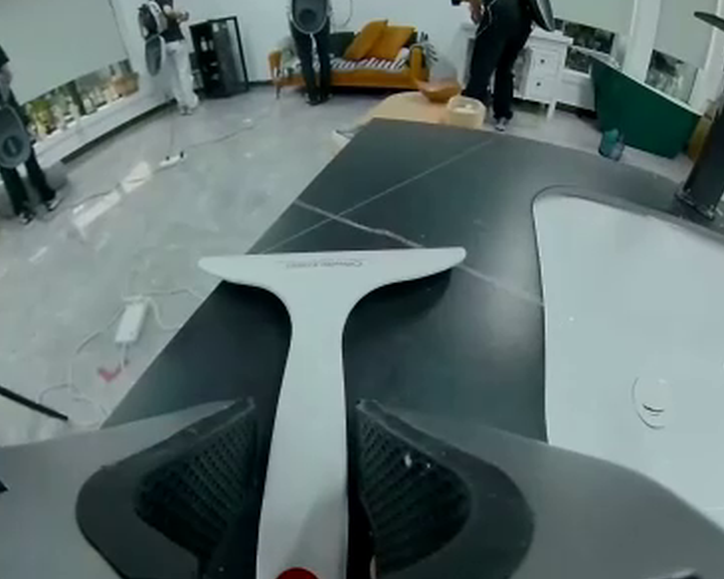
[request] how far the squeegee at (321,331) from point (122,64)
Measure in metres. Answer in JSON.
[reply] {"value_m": 4.72}
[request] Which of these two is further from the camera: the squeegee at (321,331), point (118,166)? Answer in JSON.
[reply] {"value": "point (118,166)"}
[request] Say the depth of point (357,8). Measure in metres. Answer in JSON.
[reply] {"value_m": 2.43}
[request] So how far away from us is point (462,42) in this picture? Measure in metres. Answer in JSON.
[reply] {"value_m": 2.21}
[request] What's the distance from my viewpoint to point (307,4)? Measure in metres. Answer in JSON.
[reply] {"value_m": 1.87}
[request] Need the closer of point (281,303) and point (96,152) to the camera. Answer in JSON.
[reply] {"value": "point (281,303)"}
